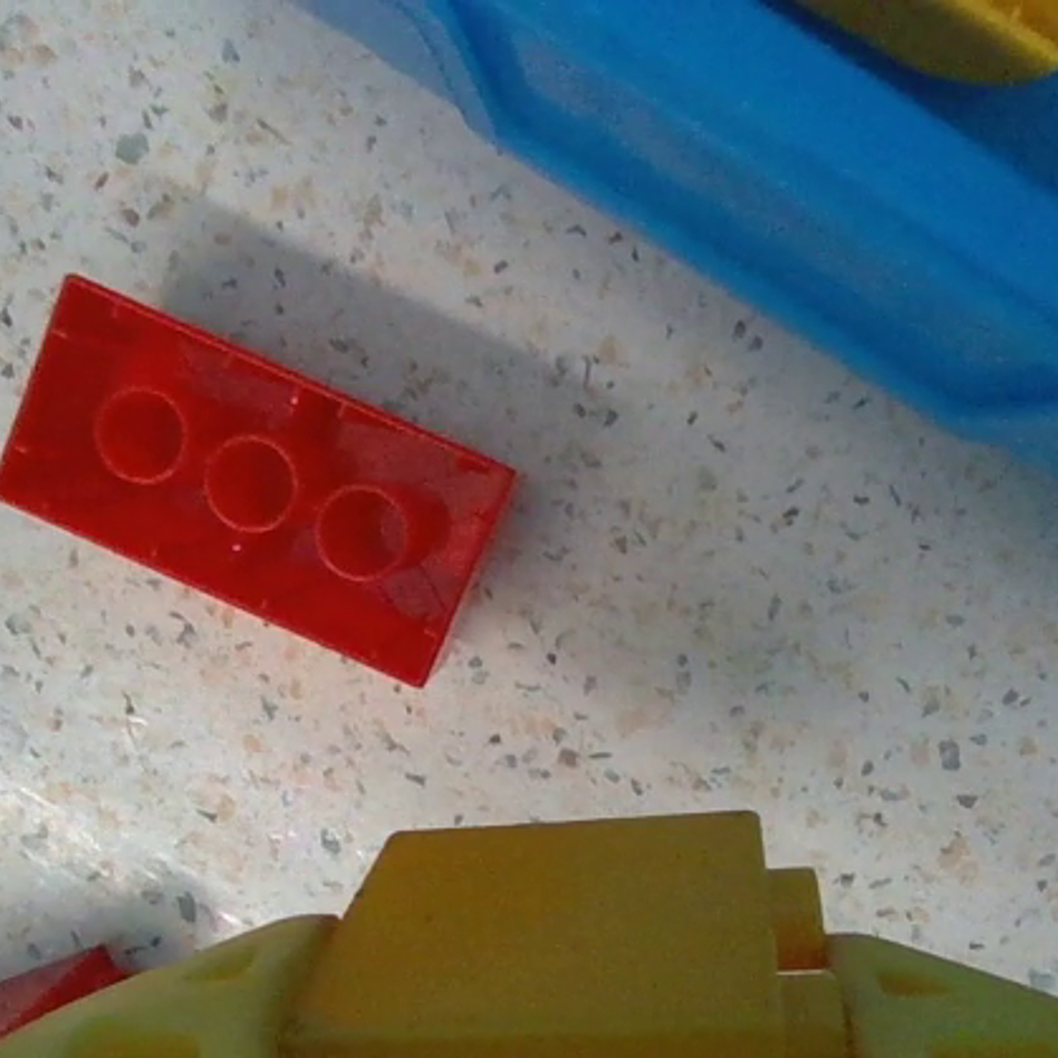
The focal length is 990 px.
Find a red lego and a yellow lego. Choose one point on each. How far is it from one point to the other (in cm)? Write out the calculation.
Red lego: at (220, 468), depth ≈ 13.0 cm
Yellow lego: at (597, 1016), depth ≈ 7.0 cm
Offset across the image ≈ 6.8 cm
Depth offset = 13.0 - 7.0 = 6.0 cm
Straight-line distance = sqrt(offset across the image^2 + depth offset^2) = sqrt(6.8^2 + 6.0^2) = 9.1 cm
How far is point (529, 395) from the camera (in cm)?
14.8
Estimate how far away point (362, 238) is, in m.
0.146
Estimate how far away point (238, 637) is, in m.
0.154
